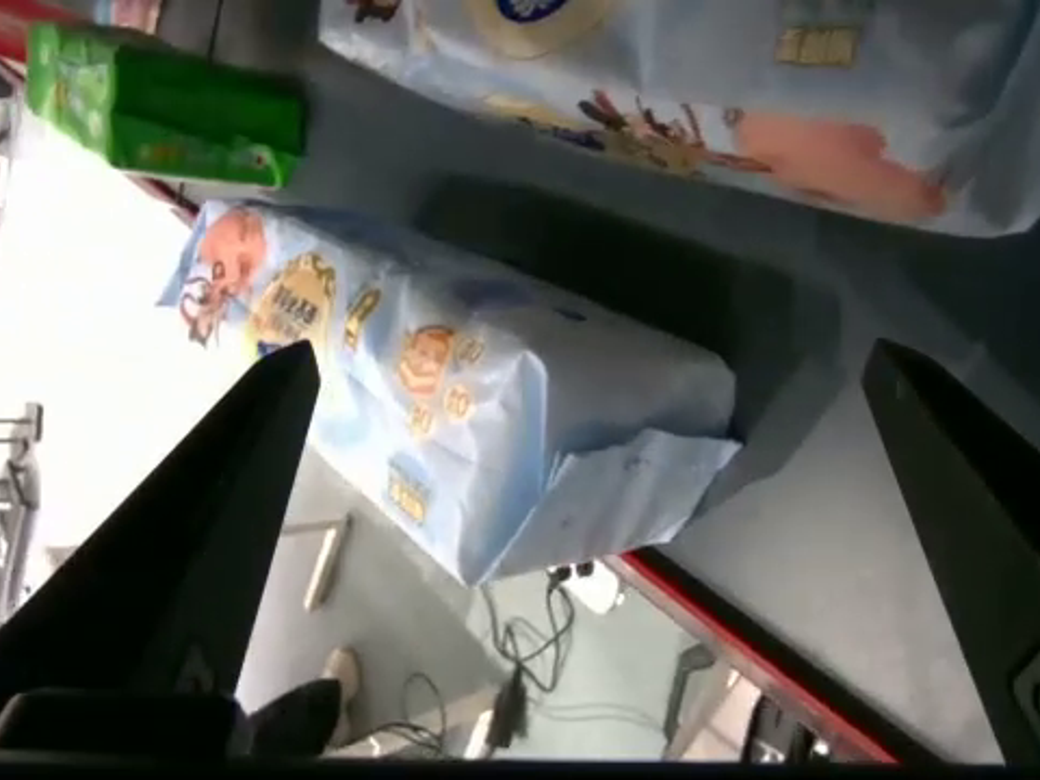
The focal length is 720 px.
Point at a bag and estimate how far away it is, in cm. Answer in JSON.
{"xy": [180, 118], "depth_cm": 39.6}
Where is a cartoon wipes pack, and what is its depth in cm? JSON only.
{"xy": [523, 414], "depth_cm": 17.9}
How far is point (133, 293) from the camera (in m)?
2.67
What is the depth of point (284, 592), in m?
2.02
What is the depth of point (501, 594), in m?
1.49
